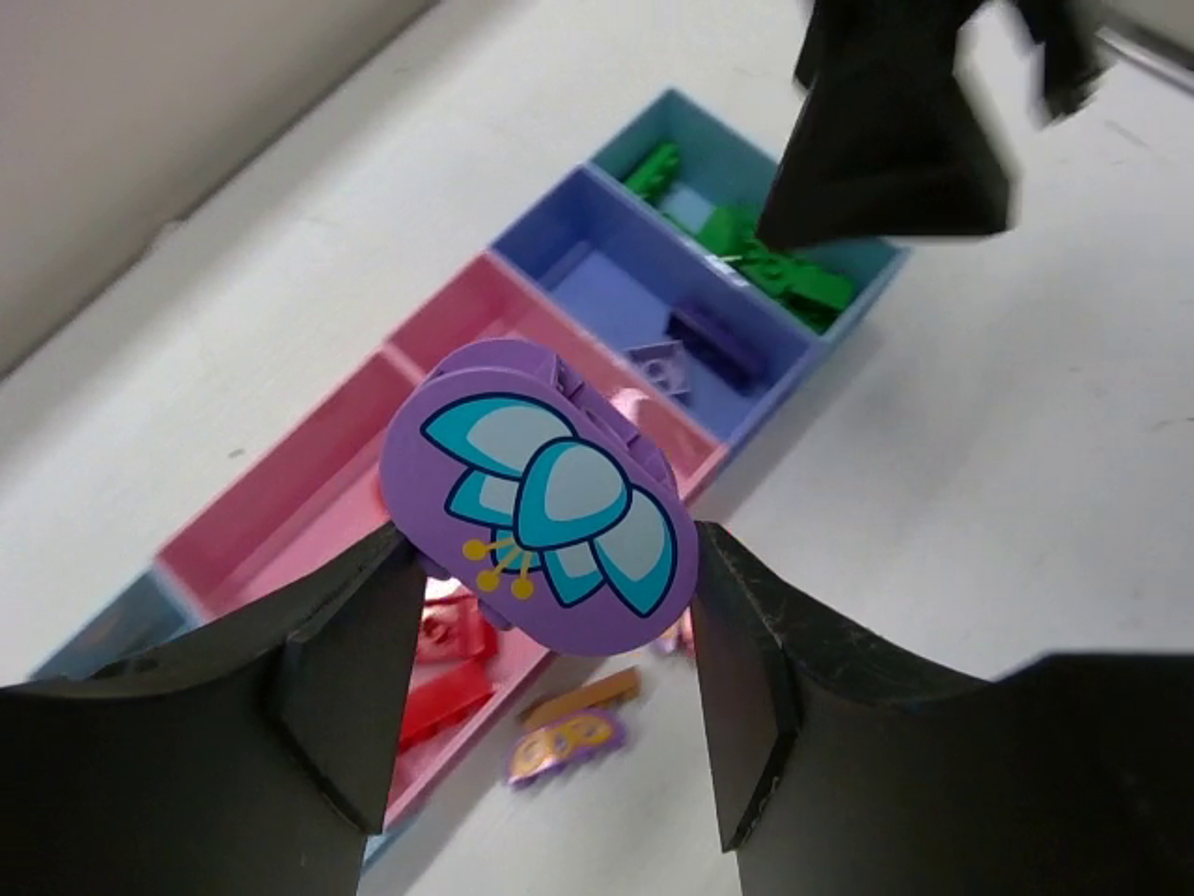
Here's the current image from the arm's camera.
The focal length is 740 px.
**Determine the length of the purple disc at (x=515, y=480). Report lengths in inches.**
Estimated 2.5 inches.

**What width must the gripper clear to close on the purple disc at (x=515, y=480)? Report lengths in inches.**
About 1.6 inches.

